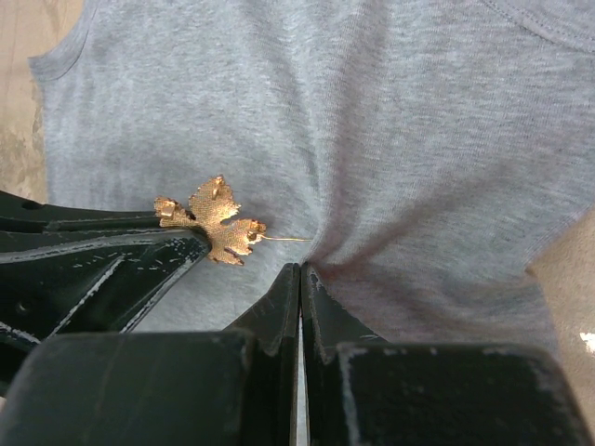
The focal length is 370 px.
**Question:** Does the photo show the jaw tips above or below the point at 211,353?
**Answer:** above

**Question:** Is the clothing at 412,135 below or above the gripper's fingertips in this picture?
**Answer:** above

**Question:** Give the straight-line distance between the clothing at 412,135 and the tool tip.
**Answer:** 7.1 centimetres

